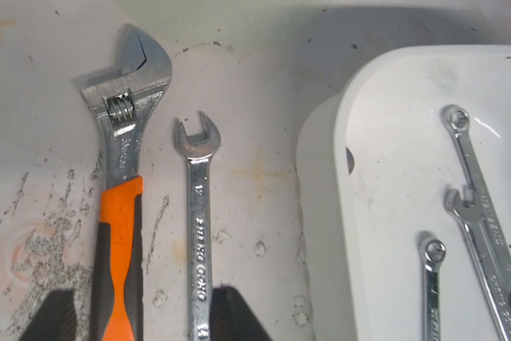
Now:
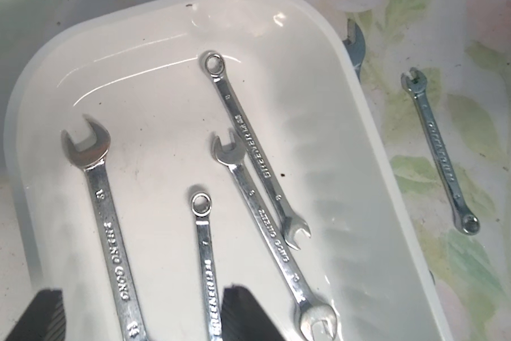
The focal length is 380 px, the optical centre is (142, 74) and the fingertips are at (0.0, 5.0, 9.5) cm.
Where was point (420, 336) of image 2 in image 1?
out of view
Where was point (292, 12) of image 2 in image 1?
out of view
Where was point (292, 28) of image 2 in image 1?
out of view
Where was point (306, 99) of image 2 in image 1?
out of view
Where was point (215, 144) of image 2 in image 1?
[453, 197]
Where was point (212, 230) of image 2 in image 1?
[439, 281]
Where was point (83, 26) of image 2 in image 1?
[397, 52]
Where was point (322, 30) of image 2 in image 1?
out of view
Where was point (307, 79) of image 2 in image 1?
out of view
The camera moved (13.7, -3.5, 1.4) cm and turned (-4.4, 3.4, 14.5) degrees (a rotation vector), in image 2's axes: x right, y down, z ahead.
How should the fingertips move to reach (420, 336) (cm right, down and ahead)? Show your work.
Same point in image 1: out of view, so can't triangulate
Depth by eye: about 16.4 cm
Right of the camera: about 12.0 cm
Down from the camera: about 10.5 cm
From the fingertips = (right, down, depth) - fingertips = (12.0, 10.5, 16.4) - (0.0, 5.0, 9.5) = (12.0, 5.5, 6.9) cm
Between the fingers? no
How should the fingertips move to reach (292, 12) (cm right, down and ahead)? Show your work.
Same point in image 1: out of view, so can't triangulate
Depth by eye: about 18.9 cm
Right of the camera: about 7.5 cm
Down from the camera: about -2.9 cm
From the fingertips = (right, down, depth) - fingertips = (7.5, -2.9, 18.9) - (0.0, 5.0, 9.5) = (7.5, -7.9, 9.4) cm
Between the fingers? no
